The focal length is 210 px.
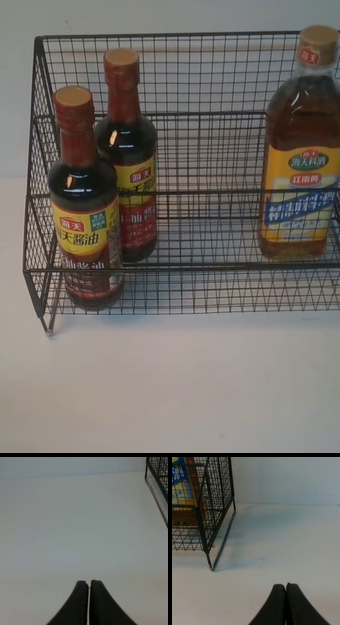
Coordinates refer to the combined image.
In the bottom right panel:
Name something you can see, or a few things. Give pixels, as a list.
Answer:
- rack [204, 515]

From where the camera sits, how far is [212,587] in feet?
1.147

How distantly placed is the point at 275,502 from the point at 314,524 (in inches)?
5.83

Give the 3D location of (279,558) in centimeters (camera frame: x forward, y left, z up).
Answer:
(40.2, -4.5, -3.3)

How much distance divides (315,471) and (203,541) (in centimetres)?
34.6

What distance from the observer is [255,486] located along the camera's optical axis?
1.902 ft

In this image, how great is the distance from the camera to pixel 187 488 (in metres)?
0.394

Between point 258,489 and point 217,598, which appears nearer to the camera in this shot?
point 217,598

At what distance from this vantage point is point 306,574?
0.363 m

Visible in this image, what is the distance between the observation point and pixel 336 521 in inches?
19.94

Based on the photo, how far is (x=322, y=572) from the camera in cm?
36.6

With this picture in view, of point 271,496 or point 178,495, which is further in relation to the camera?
point 271,496

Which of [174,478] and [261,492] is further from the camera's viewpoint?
[261,492]

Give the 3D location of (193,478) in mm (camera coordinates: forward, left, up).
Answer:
(391, 108, 111)

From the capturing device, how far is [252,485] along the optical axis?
1.903 feet

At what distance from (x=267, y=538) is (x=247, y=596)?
162 millimetres

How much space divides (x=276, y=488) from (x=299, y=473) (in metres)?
0.074

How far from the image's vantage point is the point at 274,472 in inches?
21.64
